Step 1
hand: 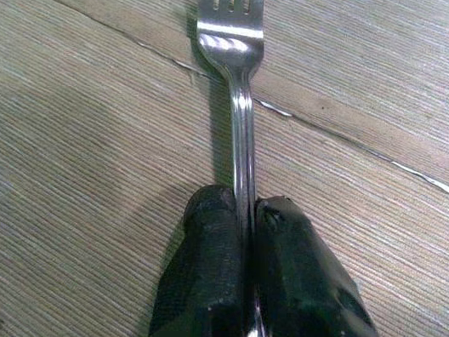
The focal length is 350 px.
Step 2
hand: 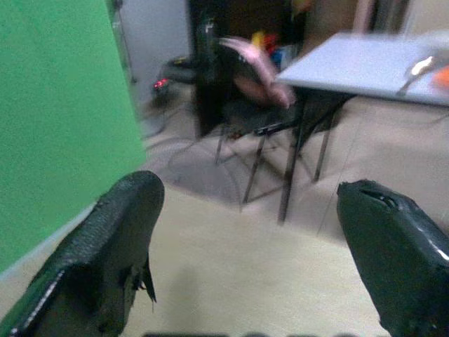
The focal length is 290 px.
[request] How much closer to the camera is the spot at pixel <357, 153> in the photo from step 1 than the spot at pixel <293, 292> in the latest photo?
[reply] 12.7 cm
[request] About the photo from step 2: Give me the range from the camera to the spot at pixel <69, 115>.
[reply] 28.5 cm
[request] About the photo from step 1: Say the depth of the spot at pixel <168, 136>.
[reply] 11.2 cm
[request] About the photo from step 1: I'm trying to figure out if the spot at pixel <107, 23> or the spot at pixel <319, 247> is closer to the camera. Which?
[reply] The spot at pixel <319, 247>
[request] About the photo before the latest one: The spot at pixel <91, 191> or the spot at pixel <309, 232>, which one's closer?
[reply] The spot at pixel <309, 232>
